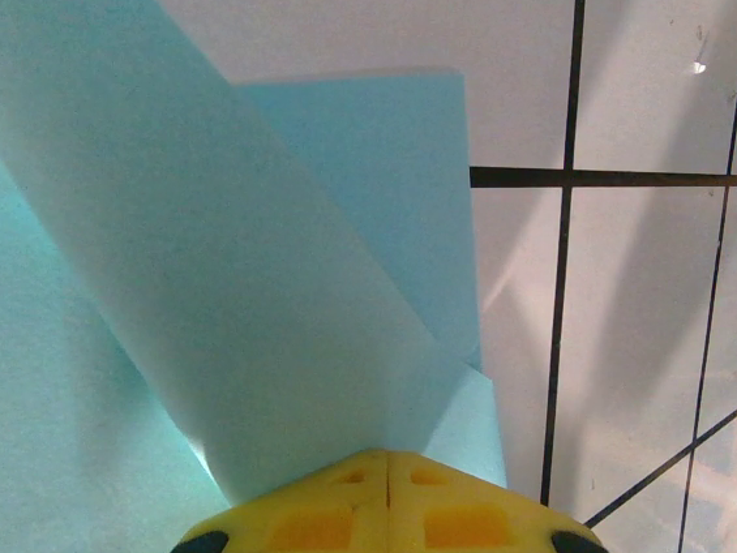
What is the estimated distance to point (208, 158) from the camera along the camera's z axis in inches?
2.59

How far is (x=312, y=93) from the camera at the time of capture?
75 mm

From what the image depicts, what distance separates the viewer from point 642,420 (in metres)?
0.163

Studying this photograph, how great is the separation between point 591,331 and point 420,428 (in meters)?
0.063

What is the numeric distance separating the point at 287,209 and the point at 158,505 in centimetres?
4.5

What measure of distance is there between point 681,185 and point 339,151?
4.93 inches

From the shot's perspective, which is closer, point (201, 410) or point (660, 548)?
point (201, 410)

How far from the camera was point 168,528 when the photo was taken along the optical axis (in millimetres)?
71

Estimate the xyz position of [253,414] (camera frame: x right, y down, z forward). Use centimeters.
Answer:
(-1.7, 2.0, 7.4)

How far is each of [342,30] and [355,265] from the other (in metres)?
0.035

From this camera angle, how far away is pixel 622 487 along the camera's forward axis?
0.529ft

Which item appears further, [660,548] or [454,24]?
[660,548]

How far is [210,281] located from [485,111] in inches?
2.42

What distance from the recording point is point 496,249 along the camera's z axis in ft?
0.348

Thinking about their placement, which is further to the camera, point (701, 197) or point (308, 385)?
point (701, 197)

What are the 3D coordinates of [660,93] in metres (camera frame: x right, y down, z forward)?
(0.079, -0.050, 0.139)

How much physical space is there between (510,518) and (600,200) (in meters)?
0.088

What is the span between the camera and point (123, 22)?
0.058 m

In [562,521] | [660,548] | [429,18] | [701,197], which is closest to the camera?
[562,521]

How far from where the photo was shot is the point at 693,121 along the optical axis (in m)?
0.154

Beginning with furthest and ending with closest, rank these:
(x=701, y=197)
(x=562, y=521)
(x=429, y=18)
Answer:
(x=701, y=197) > (x=429, y=18) > (x=562, y=521)

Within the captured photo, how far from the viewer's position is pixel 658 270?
0.154m

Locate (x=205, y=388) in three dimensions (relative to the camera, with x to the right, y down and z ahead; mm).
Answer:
(-22, 15, 69)
